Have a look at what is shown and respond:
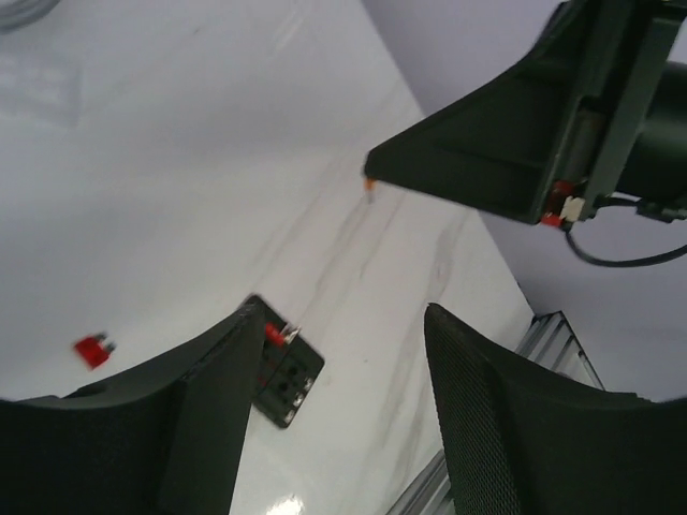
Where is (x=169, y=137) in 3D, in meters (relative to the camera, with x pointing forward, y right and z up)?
(0.352, -0.147, 0.103)

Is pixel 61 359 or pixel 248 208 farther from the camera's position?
pixel 248 208

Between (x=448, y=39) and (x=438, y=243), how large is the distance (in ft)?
1.055

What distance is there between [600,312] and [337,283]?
46.5cm

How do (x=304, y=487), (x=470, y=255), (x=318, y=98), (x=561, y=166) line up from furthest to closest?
1. (x=470, y=255)
2. (x=318, y=98)
3. (x=304, y=487)
4. (x=561, y=166)

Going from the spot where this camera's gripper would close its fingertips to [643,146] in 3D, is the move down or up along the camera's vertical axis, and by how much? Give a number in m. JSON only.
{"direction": "up", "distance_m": 0.063}

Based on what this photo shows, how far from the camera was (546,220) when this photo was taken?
0.586 ft

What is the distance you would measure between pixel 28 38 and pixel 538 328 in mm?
682

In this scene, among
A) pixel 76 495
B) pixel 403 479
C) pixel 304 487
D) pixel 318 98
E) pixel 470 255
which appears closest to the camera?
pixel 76 495

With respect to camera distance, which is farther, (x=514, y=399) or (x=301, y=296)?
(x=301, y=296)

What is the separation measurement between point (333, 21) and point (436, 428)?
0.551 m

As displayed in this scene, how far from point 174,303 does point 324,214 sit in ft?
0.607

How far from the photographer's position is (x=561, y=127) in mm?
164

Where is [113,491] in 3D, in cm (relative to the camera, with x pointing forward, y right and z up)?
(6.7, -3.7, -3.8)

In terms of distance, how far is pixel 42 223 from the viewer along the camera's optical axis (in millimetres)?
269

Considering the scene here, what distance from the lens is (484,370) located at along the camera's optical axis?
8.4 cm

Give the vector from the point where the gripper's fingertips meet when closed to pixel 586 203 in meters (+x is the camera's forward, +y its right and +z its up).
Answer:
(0.016, 0.103, 0.040)

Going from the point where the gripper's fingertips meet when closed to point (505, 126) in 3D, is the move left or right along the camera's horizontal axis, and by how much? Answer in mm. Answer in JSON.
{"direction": "right", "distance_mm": 75}

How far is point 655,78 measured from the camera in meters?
0.151

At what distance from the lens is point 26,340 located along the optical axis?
24.1 centimetres

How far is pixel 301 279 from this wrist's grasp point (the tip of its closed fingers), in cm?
23.6

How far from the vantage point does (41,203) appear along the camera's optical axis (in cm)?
27.2

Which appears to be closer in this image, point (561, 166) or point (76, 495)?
point (76, 495)

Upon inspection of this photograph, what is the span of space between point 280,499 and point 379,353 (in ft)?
0.522

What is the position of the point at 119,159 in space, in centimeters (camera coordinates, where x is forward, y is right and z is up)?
(31.8, -17.1, 7.6)

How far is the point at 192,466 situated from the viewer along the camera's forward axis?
0.092 metres

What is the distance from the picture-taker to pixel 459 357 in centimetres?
9.4
